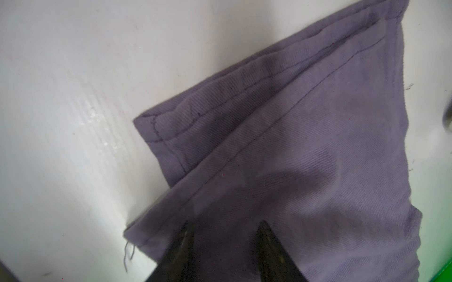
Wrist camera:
In the wrist cam view, is the cloth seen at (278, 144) up or down from where the gripper points, and by how much? Measure in m.
up 0.037m

Looking down the gripper's axis, how far ahead of the tips is the cloth? Measure in m.
approximately 0.029m

If the gripper were to line up with the cloth, would it shift left or right?
right

